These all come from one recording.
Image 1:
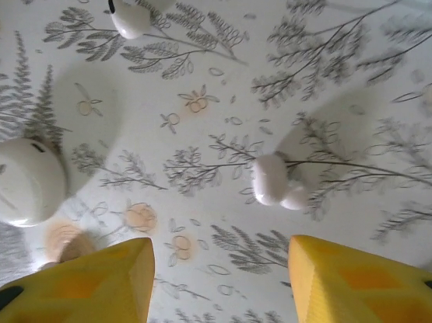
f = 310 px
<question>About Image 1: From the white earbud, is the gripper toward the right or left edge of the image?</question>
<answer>Right</answer>
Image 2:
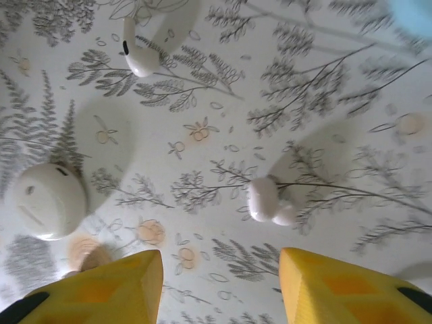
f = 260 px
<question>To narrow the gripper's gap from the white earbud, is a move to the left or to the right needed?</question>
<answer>Left</answer>
